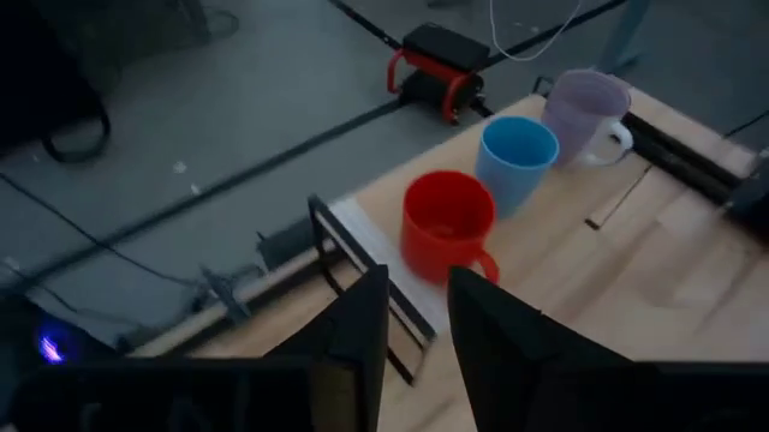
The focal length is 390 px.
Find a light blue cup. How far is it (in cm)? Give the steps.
Location: (519, 143)
Opposite edges: (481, 143), (537, 182)
Size in pixels = √((537 − 481)² + (182 − 143)²) = 68 px
Physical size ≈ 7.4 cm
Depth = focal length × physical size / size in pixels = 390 × 7.4 / 68 = 42.4 cm
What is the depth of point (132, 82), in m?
2.083
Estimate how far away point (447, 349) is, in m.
0.516
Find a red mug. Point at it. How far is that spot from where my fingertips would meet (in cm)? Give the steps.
Where the fingertips would meet: at (423, 288), depth ≈ 11.0 cm
Red mug: at (447, 199), depth ≈ 39.5 cm
Forward = object depth − fingertip depth = 39.5 − 11.0 = 28.5 cm
Right of the fingertips ≈ 5.1 cm
Down from the fingertips ≈ -4.0 cm
Straight-line distance = √(forward² + right² + down²) = √(28.5² + 5.1² + (-4.0)²) = 29.2 cm
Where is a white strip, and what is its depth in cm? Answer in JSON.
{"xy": [425, 294], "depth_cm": 39.9}
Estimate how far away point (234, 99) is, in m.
2.030
